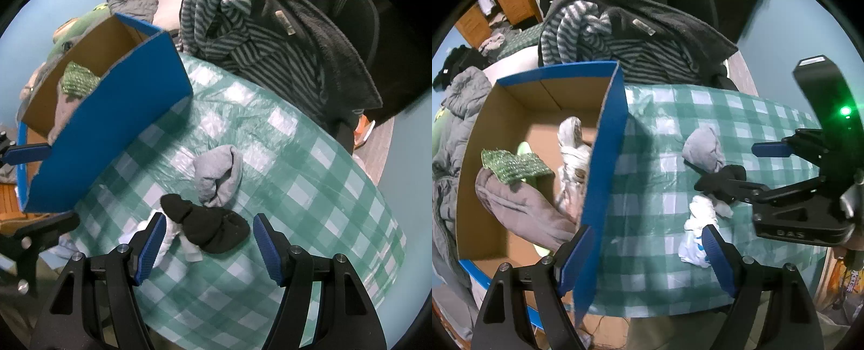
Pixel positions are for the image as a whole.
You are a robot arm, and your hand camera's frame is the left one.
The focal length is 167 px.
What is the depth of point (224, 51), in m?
0.35
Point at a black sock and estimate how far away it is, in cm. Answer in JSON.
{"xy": [213, 229], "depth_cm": 15.1}
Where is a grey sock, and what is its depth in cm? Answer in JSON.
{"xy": [218, 175], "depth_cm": 14.9}
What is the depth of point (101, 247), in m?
0.21
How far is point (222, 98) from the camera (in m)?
0.21
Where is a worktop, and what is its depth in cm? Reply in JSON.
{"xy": [310, 215], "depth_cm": 17.5}
